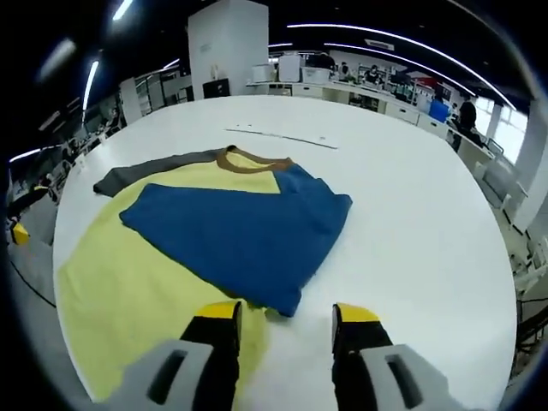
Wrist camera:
Operator: Which one is closer to the lens, the brown collar at (248, 161) or the blue sleeve at (235, 231), in this image?
Robot: blue sleeve
Operator: Point (247, 93) or point (152, 196): which one is nearer the camera?
Robot: point (152, 196)
Operator: How far back from the lens is point (269, 145) in centimetres?
Robot: 33.7
Operator: Taking depth into account, what's the distance between the brown collar at (248, 161) and the blue sleeve at (235, 231) in centimetres?
Robot: 15.0
Operator: Find the distance between point (253, 224) and the camera. Use centimetres.
Robot: 18.7
Operator: Give me the depth of point (152, 96). Use centimetres.
Robot: 344.7
Operator: How far does point (188, 92) lie from the point of view of this shot in centimetres?
Robot: 238.0
Operator: Is point (225, 288) less than 8.4 centimetres from the camera? Return a boolean.
Robot: False
